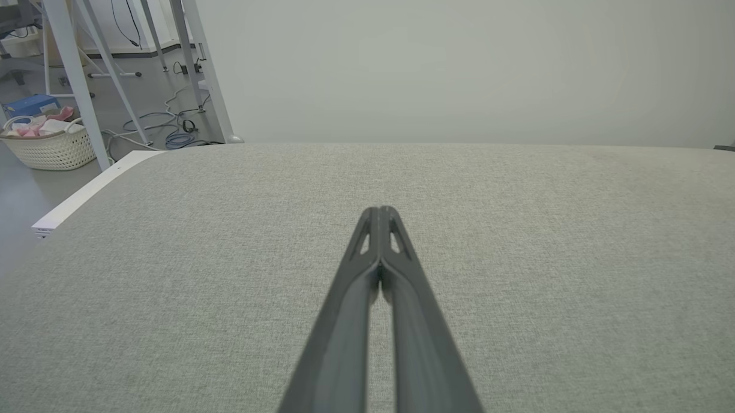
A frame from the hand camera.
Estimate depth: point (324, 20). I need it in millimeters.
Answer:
about 533 millimeters
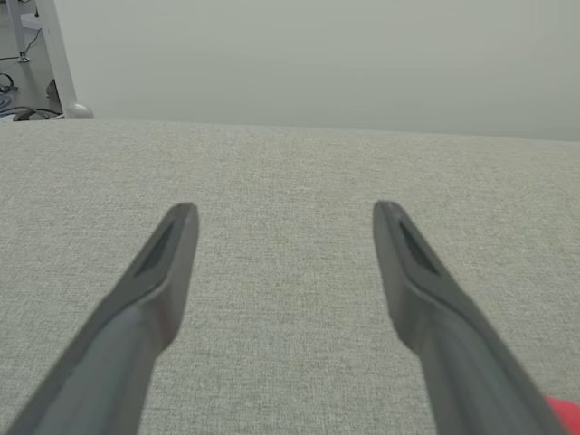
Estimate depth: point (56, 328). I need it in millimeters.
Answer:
about 239 millimeters
